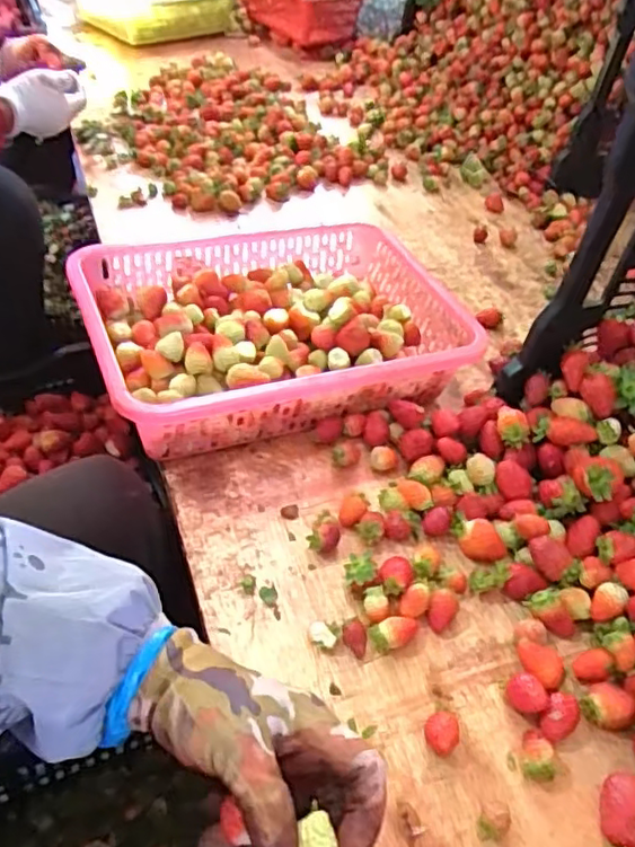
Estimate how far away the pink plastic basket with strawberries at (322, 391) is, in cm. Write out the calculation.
Endpoints: (105, 389), (467, 309)
Real span ≈ 37.1 cm
Span in the image = √((467 - 105)² + (389 - 309)²) = 371 px
Focal length ≈ 690 px
Distance = focal length · real span / span in the image = 690 · 37.1 / 371 = 69.0 cm
